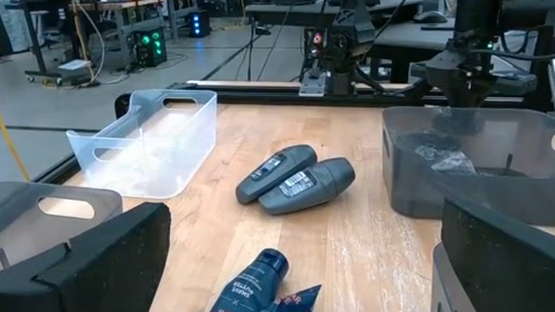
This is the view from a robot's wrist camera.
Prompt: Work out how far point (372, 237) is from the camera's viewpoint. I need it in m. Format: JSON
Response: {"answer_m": 0.382}

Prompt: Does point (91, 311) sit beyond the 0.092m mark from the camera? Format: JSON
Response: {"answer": false}

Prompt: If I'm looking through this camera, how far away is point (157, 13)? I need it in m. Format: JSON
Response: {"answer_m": 3.778}

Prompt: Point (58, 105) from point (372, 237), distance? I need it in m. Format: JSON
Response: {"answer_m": 3.330}

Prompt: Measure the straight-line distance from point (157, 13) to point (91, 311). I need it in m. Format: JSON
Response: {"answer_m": 4.178}

